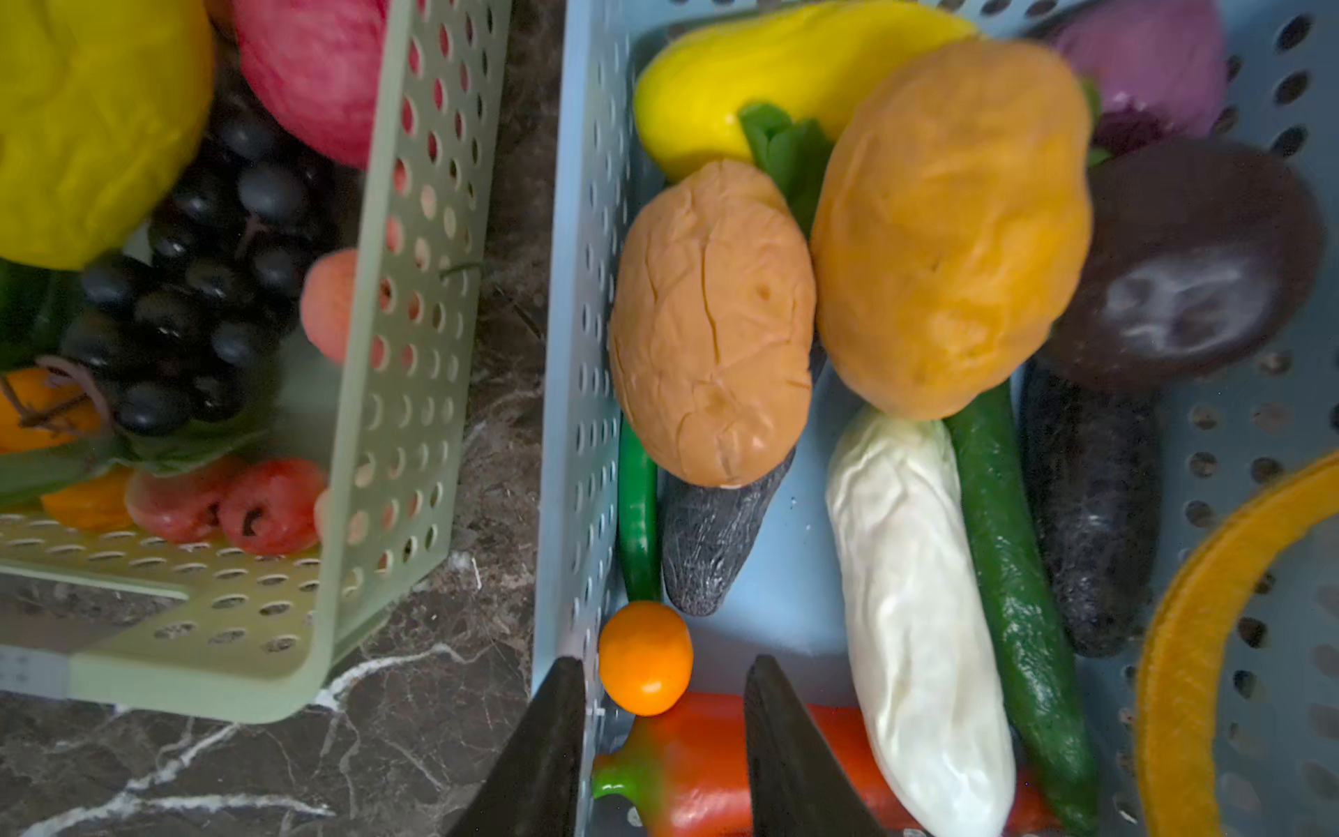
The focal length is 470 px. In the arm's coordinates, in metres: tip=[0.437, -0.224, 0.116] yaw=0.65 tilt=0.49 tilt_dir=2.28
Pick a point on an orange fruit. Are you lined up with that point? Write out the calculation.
Orange fruit: pixel (644, 637)
Where the gripper would land: (664, 580)
Gap right in the picture ≈ -0.006 m
Gap up in the picture ≈ -0.015 m
Picture right, in the arm's axes = (cos(yaw), sin(yaw)) = (cos(0.65), sin(0.65)) = (0.796, 0.605)
Picture up, in the arm's axes = (-sin(yaw), cos(yaw)) = (-0.605, 0.796)
Move = gap right * picture right + gap up * picture up = -0.006 * (0.796, 0.605) + (-0.015) * (-0.605, 0.796) = (0.004, -0.016) m
Goal = tip + move = (0.437, -0.224) + (0.004, -0.016) = (0.441, -0.240) m
Length of the move = sqrt(0.004^2 + (-0.016)^2) = 0.016 m
Lined up (within 0.02 m)? 0.016 < 0.02, so yes
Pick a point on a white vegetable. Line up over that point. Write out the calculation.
White vegetable: pixel (918, 640)
Where the gripper would land: (664, 580)
Gap right in the picture ≈ 0.076 m
Gap up in the picture ≈ -0.010 m
Picture right, in the arm's axes = (cos(yaw), sin(yaw)) = (cos(0.65), sin(0.65)) = (0.796, 0.605)
Picture up, in the arm's axes = (-sin(yaw), cos(yaw)) = (-0.605, 0.796)
Move = gap right * picture right + gap up * picture up = 0.076 * (0.796, 0.605) + (-0.010) * (-0.605, 0.796) = (0.067, 0.038) m
Goal = tip + move = (0.437, -0.224) + (0.067, 0.038) = (0.504, -0.186) m
Length of the move = sqrt(0.067^2 + 0.038^2) = 0.077 m
Lined up before moving (within 0.02 m)? 0.077 >= 0.02, so no
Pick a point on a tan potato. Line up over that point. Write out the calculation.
Tan potato: pixel (713, 300)
Where the gripper would land: (664, 580)
Gap right in the picture ≈ 0.013 m
Gap up in the picture ≈ 0.080 m
Picture right, in the arm's axes = (cos(yaw), sin(yaw)) = (cos(0.65), sin(0.65)) = (0.796, 0.605)
Picture up, in the arm's axes = (-sin(yaw), cos(yaw)) = (-0.605, 0.796)
Move = gap right * picture right + gap up * picture up = 0.013 * (0.796, 0.605) + 0.080 * (-0.605, 0.796) = (-0.038, 0.072) m
Goal = tip + move = (0.437, -0.224) + (-0.038, 0.072) = (0.399, -0.152) m
Length of the move = sqrt((-0.038)^2 + 0.072^2) = 0.081 m
Lined up before moving (within 0.02 m)? 0.081 >= 0.02, so no
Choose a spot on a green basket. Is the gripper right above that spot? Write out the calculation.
Green basket: pixel (234, 655)
Where the gripper would land: (664, 580)
Gap right in the picture ≈ -0.111 m
Gap up in the picture ≈ -0.005 m
Picture right, in the arm's axes = (cos(yaw), sin(yaw)) = (cos(0.65), sin(0.65)) = (0.796, 0.605)
Picture up, in the arm's axes = (-sin(yaw), cos(yaw)) = (-0.605, 0.796)
Move = gap right * picture right + gap up * picture up = -0.111 * (0.796, 0.605) + (-0.005) * (-0.605, 0.796) = (-0.085, -0.071) m
Goal = tip + move = (0.437, -0.224) + (-0.085, -0.071) = (0.352, -0.295) m
Length of the move = sqrt((-0.085)^2 + (-0.071)^2) = 0.111 m
Lined up (within 0.02 m)? 0.111 >= 0.02, so no
